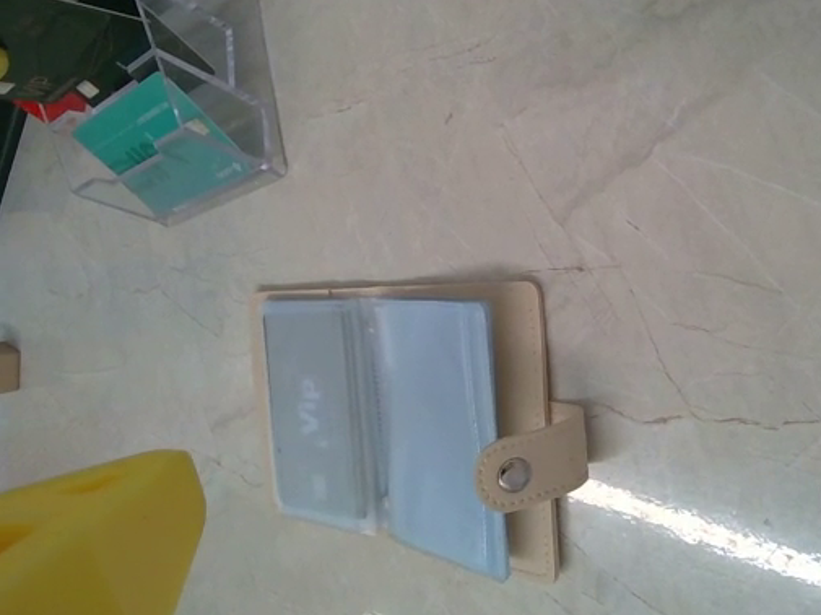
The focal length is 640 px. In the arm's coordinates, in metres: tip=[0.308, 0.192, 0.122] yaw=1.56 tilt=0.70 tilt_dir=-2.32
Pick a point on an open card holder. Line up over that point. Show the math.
Open card holder: at (402, 417)
Going straight down, the gripper lands at: (717, 354)
Offset right in the picture ~ -0.118 m
Offset up in the picture ~ -0.033 m
Picture right, in the arm's axes = (cos(yaw), sin(yaw)) = (cos(1.56), sin(1.56)) = (0.011, 1.000)
Picture up, in the arm's axes = (-sin(yaw), cos(yaw)) = (-1.000, 0.011)
Move = offset right * picture right + offset up * picture up = -0.118 * (0.011, 1.000) + (-0.033) * (-1.000, 0.011) = (0.032, -0.118) m
Goal = tip + move = (0.308, 0.192) + (0.032, -0.118) = (0.340, 0.074) m
Distance to move = sqrt(0.032**2 + (-0.118)**2) = 0.122 m
Lined up to begin with (within 0.02 m)? 0.122 >= 0.02, so no
